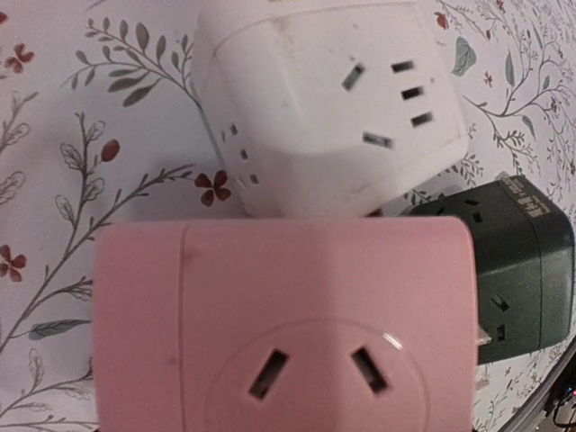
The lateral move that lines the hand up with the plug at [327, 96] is 7 millimeters to the right.
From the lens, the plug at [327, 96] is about 53 millimeters away.
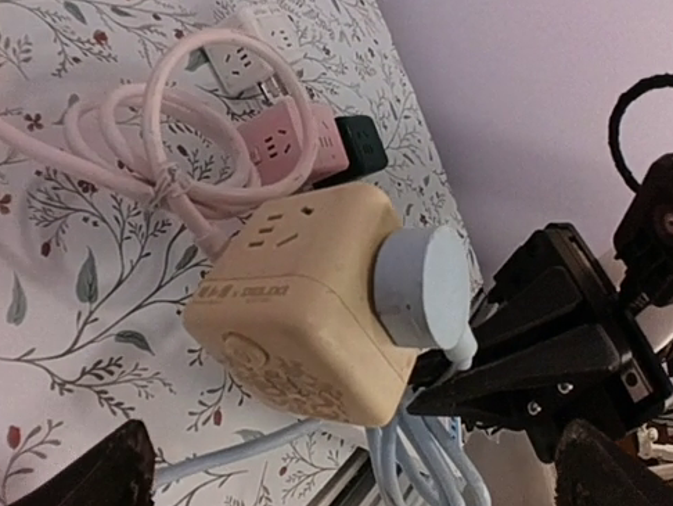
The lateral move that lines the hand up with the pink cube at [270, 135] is 64 millimeters to the left.
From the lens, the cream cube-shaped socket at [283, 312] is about 118 millimeters away.
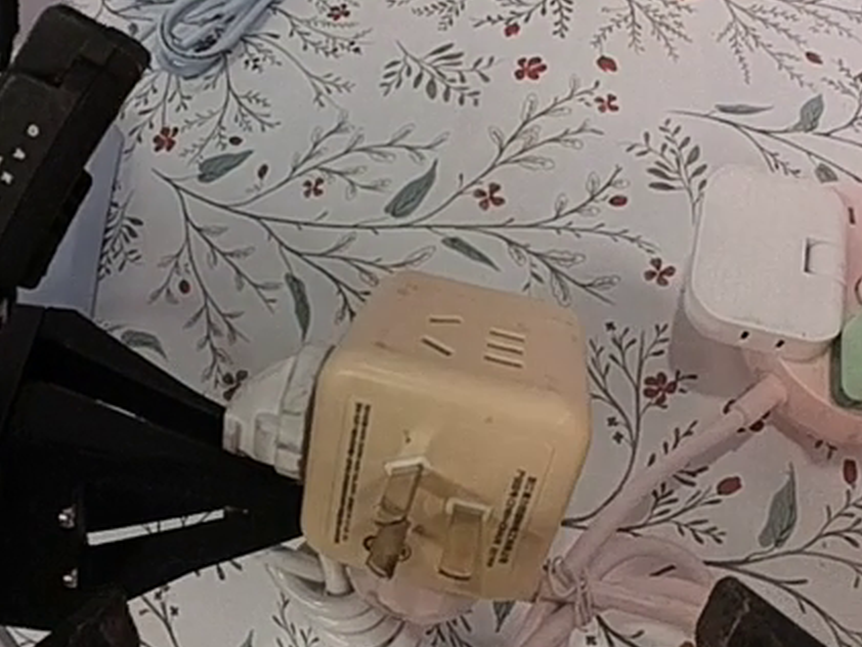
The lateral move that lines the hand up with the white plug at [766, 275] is 116 millimeters to the right.
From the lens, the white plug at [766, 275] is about 208 millimeters away.
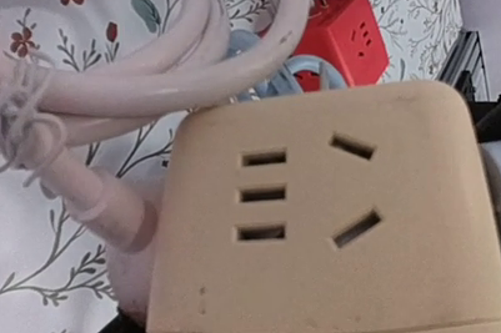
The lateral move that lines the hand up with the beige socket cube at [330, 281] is 3 millimeters to the right.
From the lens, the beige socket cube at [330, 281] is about 54 millimeters away.
